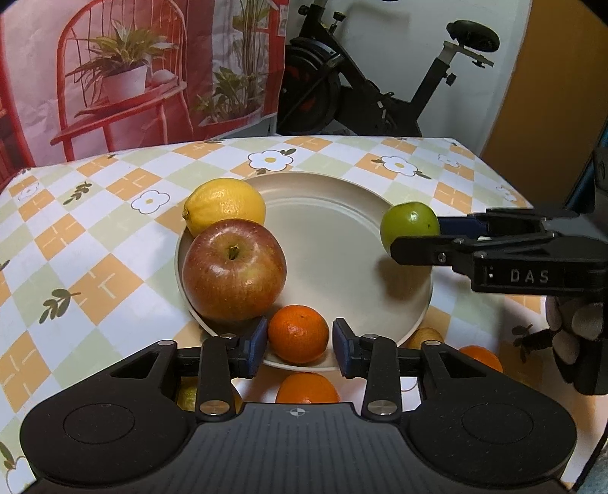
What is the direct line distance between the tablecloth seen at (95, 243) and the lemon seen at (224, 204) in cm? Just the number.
15.1
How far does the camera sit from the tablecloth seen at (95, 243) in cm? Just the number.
22.4
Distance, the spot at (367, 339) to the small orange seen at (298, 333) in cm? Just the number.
5.3
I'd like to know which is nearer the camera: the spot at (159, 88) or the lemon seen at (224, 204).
lemon seen at (224, 204)
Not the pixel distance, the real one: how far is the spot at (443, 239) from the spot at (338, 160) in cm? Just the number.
24.0
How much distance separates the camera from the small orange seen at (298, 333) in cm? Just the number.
15.4
